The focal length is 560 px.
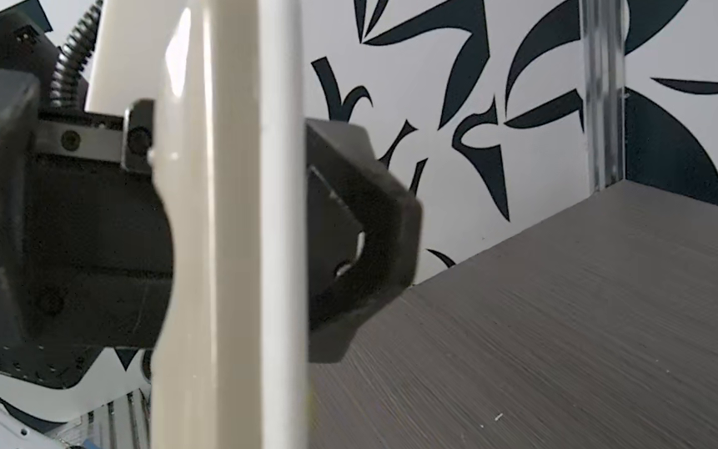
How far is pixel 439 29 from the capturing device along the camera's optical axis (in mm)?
780

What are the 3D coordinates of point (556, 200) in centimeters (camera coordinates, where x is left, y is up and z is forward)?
(-27.5, 2.3, 93.6)

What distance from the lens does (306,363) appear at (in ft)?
0.21

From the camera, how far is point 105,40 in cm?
15.6

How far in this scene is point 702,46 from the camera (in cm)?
77.3

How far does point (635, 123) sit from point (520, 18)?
8.19 inches

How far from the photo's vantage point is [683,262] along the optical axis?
0.70 meters

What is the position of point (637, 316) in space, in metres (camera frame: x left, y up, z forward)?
(-0.267, -0.093, 0.639)

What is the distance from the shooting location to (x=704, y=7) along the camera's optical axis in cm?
76.1

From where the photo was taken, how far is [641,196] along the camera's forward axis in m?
0.83

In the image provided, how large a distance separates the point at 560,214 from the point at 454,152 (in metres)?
0.16

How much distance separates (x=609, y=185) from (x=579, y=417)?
46.9cm

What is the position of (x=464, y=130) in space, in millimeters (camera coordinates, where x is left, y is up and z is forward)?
(-129, 111, 837)

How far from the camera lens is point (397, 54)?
2.507 ft

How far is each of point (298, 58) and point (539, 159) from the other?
2.853ft

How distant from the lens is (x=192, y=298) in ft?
0.22

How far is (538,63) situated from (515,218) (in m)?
0.20

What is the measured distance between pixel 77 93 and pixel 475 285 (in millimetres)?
635
